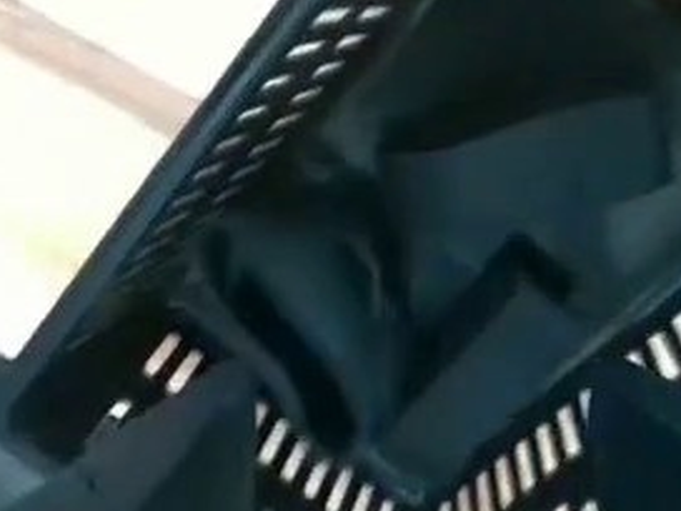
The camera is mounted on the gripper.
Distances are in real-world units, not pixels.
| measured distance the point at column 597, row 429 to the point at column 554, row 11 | 91 mm |
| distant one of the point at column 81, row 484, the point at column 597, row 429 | the point at column 597, row 429 |
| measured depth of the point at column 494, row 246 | 169 mm |
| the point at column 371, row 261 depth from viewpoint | 172 mm |
